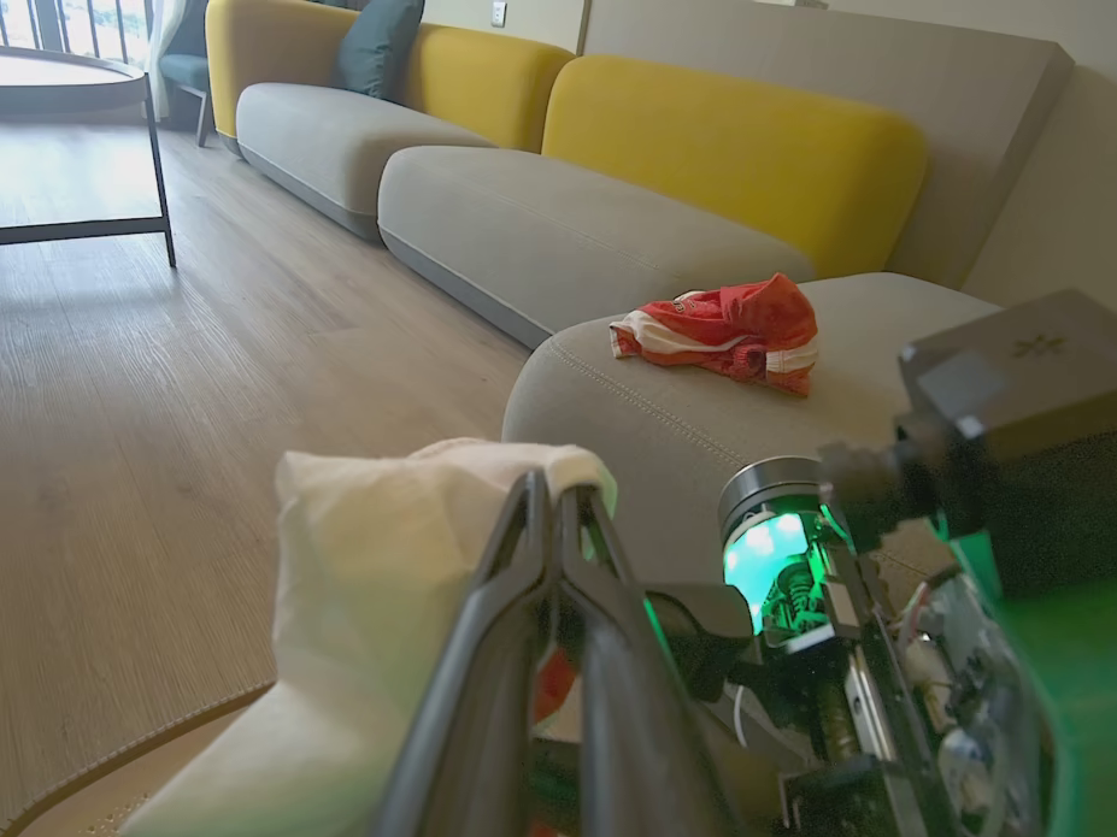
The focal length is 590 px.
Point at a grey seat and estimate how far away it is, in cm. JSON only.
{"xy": [675, 423], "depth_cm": 60.1}
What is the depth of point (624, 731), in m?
0.061
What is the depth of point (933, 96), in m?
1.489
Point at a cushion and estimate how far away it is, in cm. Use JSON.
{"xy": [546, 242], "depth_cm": 125.8}
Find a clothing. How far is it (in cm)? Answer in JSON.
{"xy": [739, 329], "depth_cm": 62.3}
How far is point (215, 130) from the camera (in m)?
2.664
